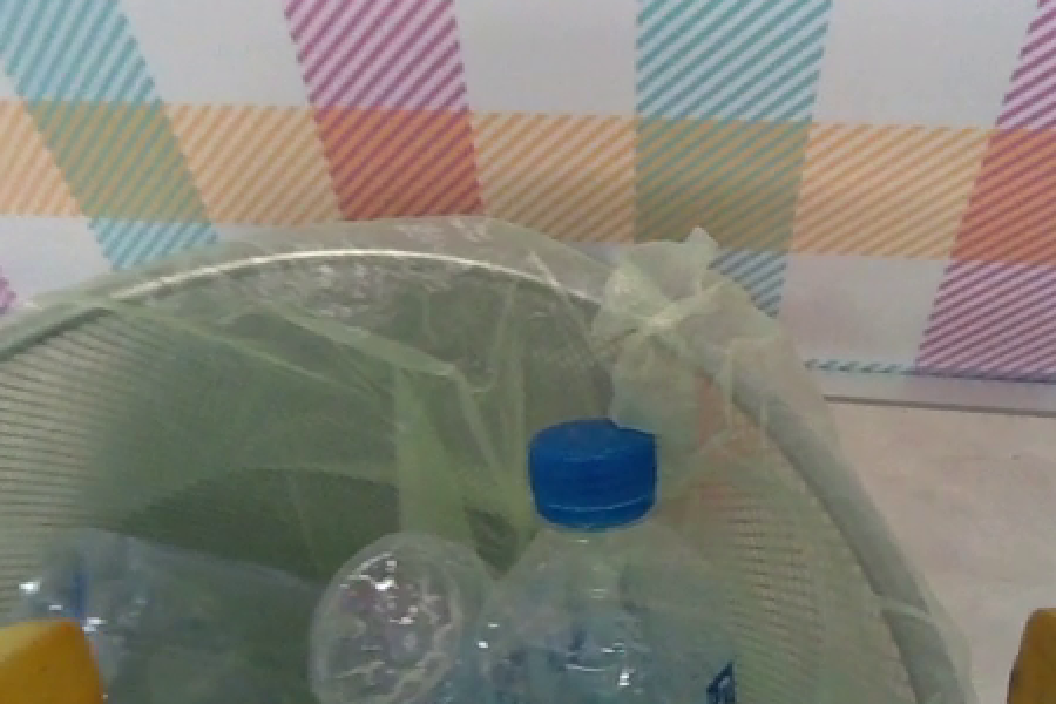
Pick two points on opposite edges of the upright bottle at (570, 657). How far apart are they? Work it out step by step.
True span ≈ 6.1 cm
Edges: (484, 664), (728, 645)
Span in pixels = √((728 - 484)² + (664 - 645)²) = 245 px
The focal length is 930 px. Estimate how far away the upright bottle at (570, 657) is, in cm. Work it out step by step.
Depth = focal length · true span / span in pixels = 930 · 6.1 / 245 = 23.2 cm
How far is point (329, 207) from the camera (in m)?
0.550
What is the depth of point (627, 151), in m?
0.489
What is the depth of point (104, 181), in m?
0.560
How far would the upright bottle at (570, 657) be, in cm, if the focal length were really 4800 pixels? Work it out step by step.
Depth = focal length · true span / span in pixels = 4800 · 6.1 / 245 = 119.5 cm
